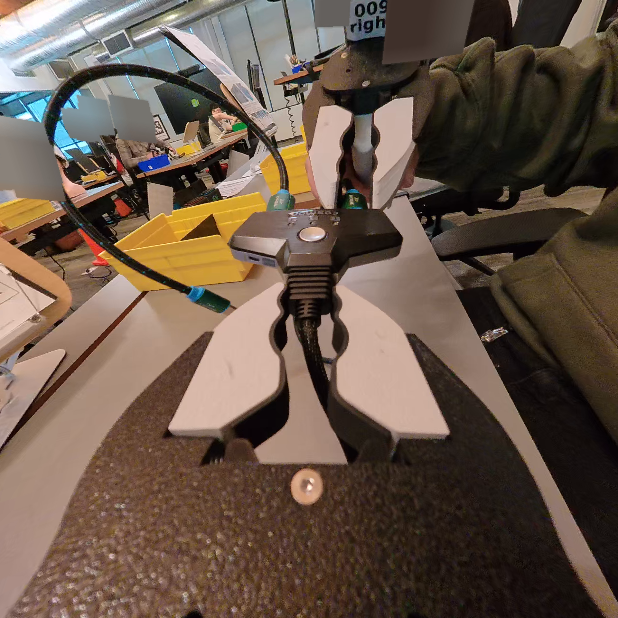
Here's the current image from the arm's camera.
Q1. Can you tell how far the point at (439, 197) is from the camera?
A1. 111.0 cm.

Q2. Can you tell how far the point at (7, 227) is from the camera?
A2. 136.7 cm.

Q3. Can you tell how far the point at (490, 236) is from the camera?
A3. 43.2 cm.

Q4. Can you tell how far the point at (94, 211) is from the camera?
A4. 180.8 cm.

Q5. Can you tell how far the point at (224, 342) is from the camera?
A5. 8.9 cm.

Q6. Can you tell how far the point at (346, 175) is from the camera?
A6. 24.0 cm.

